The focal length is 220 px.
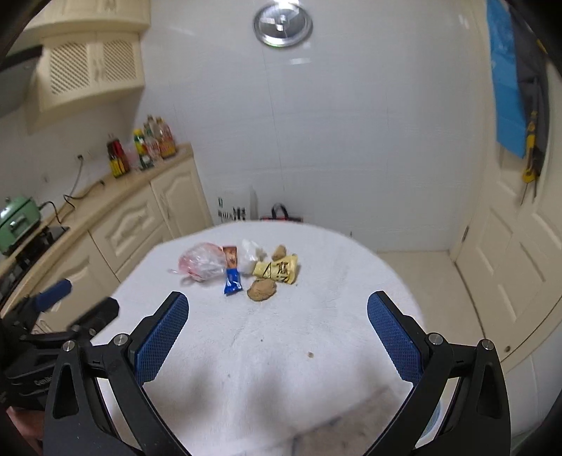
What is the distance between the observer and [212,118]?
40.53 inches

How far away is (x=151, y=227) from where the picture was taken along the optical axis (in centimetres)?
89.5

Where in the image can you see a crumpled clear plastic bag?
(202, 262)

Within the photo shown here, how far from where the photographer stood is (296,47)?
2.453ft

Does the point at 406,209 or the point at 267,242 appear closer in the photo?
the point at 267,242

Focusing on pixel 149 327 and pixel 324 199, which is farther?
pixel 324 199

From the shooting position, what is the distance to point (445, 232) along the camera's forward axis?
112.5 centimetres

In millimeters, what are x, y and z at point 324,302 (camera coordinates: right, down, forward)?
(70, 105, 295)

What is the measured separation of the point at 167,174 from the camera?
3.195 feet

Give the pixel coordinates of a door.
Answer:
(509,246)

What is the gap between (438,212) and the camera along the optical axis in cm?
106.5

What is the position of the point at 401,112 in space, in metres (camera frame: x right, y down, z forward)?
(0.623, -0.583, 0.824)

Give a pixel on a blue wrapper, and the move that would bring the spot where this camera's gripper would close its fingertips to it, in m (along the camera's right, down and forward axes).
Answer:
(232,281), offset (-0.072, 0.046, 0.214)

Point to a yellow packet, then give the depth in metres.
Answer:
(279, 268), 0.338 metres

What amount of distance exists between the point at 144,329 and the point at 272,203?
4.007 feet

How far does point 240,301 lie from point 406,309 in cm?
25.0

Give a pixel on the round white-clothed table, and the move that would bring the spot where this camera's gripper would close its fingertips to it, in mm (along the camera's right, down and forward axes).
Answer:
[316, 316], offset (55, 82, 150)

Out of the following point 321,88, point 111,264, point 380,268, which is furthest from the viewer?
point 321,88

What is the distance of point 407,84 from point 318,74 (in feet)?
1.467

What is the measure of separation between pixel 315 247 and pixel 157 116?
1273mm

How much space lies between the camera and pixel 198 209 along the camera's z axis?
4.182 ft

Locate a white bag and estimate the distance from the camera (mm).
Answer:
[249, 253], 361 mm

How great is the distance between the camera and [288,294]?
0.320 m
